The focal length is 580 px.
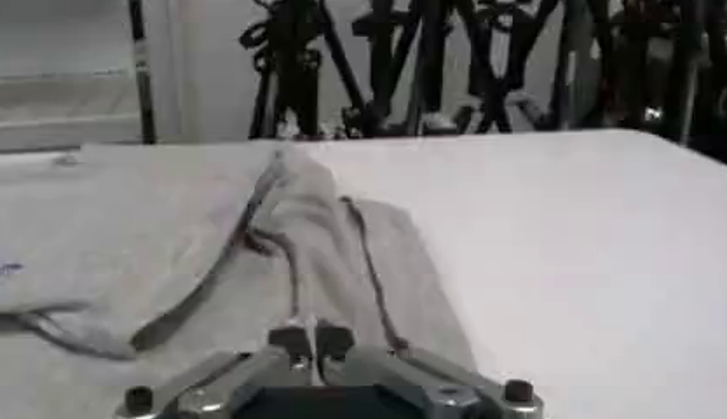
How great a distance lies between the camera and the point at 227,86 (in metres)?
1.387

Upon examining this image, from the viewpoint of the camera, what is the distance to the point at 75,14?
1113 mm

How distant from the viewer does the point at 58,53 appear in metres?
1.112

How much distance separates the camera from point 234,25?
4.382 ft

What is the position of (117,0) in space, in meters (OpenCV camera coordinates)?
(-0.498, -0.422, 1.120)

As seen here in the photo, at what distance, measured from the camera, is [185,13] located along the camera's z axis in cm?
128.3

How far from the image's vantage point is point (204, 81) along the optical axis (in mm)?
1374

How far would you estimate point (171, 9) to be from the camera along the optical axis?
4.091ft

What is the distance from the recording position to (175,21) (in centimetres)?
127.3

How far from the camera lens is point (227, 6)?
1320 mm
